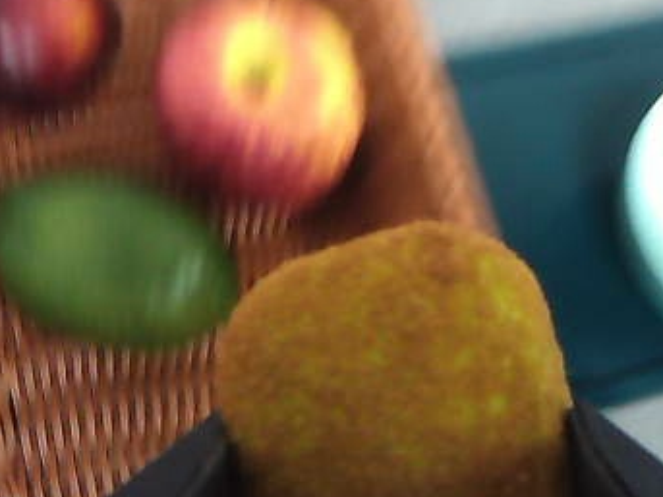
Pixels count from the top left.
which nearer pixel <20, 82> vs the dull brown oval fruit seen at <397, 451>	dull brown oval fruit seen at <397, 451>
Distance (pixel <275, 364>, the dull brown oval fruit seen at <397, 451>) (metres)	0.018
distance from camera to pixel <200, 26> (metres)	0.284
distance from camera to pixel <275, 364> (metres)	0.109
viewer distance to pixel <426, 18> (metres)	0.381
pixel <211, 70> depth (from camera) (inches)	11.0
